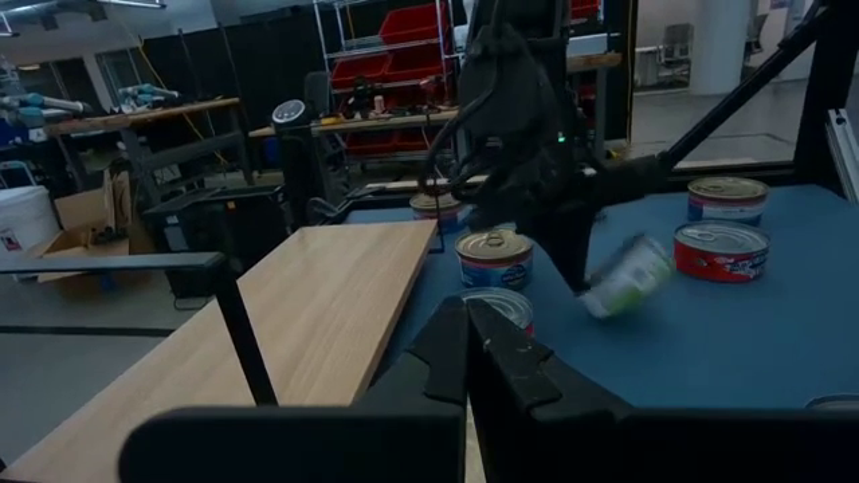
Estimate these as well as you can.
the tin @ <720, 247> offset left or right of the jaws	right: 0.269 meters
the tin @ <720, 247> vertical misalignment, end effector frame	down: 0.090 meters
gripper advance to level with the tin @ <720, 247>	0.300 meters
